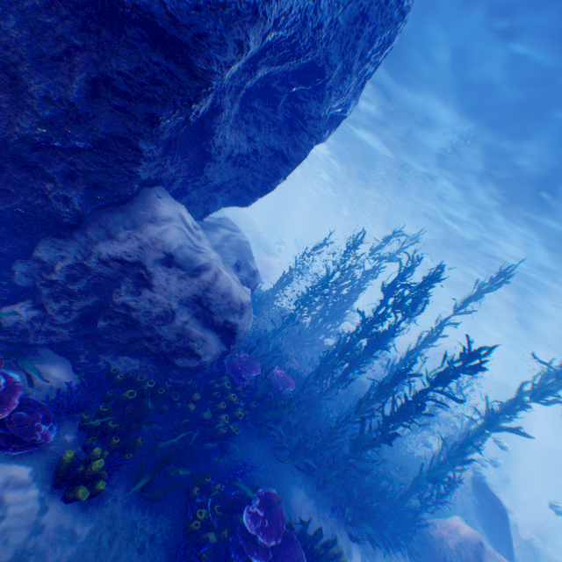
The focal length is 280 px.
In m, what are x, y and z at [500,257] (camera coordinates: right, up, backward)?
(14.15, 1.50, -18.08)

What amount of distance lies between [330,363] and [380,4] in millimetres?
7955

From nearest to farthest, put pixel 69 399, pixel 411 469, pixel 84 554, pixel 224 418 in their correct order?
pixel 84 554, pixel 69 399, pixel 224 418, pixel 411 469

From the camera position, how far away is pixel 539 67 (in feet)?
26.4

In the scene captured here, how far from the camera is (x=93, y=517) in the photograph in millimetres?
3594

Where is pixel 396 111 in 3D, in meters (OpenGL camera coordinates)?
(5.90, 8.68, -14.36)

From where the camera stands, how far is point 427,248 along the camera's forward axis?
88.6ft

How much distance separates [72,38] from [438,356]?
3845 cm

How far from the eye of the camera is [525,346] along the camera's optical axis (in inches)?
1108

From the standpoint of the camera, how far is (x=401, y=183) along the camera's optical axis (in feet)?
66.8

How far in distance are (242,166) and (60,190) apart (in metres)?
3.86

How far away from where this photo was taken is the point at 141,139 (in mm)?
3889

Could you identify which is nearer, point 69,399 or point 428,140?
point 69,399

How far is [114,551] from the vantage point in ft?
11.5

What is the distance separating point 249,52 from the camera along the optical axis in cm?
378

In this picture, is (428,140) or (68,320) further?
(428,140)

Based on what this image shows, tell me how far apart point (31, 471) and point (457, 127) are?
16.5 m

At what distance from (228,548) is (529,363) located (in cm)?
3972

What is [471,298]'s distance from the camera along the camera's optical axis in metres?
9.27

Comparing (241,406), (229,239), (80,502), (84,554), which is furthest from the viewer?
(229,239)

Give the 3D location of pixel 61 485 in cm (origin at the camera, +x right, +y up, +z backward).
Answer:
(-278, -259, -357)

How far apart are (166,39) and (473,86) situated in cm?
1147

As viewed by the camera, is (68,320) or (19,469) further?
(68,320)
